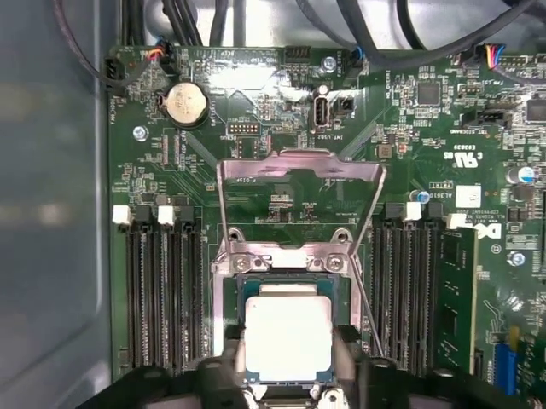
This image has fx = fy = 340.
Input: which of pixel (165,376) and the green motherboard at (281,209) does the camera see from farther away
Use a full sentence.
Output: Of pixel (165,376) and the green motherboard at (281,209), the more remote from the camera is the green motherboard at (281,209).
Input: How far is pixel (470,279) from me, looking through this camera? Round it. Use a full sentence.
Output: The distance from the camera to pixel (470,279) is 6 in.
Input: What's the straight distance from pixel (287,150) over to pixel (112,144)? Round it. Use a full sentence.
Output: The straight-line distance between pixel (287,150) and pixel (112,144) is 4 in.
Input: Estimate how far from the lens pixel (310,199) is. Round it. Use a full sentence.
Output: The range from the camera to pixel (310,199) is 7 in.
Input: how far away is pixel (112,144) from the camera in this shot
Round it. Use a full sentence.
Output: From the lens, pixel (112,144) is about 7 in away.
